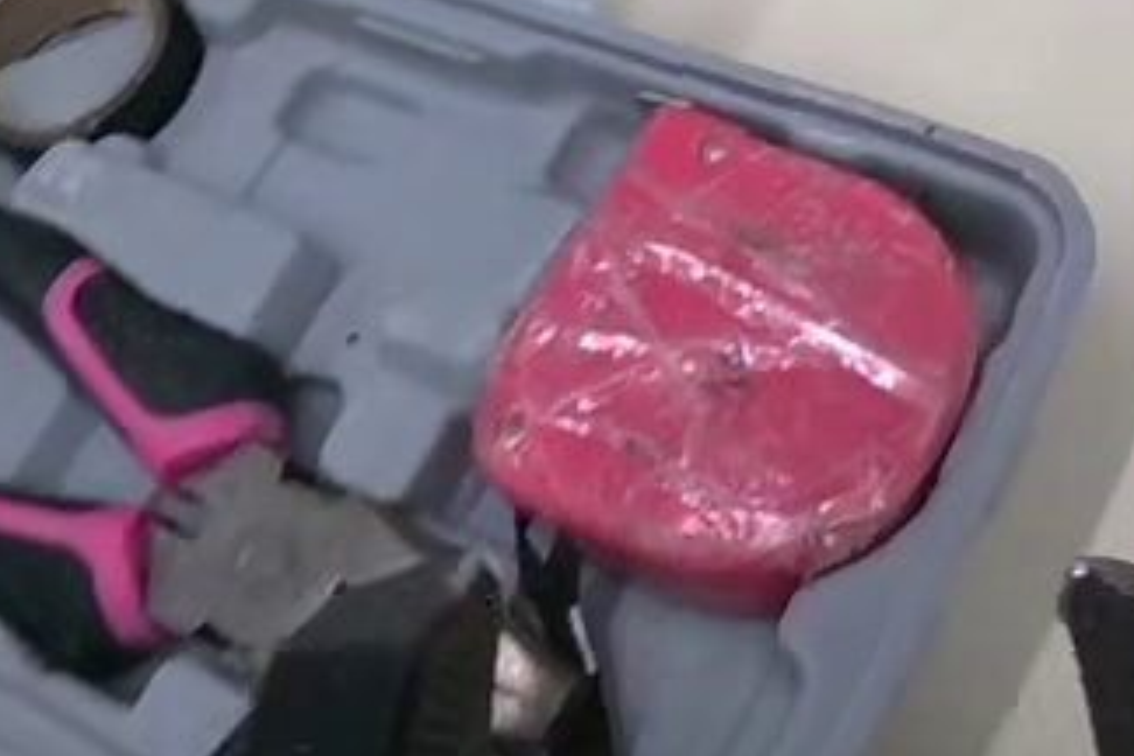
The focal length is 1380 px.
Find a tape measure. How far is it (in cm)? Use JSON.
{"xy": [733, 351], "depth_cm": 17.2}
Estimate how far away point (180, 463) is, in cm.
18.5
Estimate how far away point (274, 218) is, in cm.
21.1
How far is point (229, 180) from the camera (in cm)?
21.7
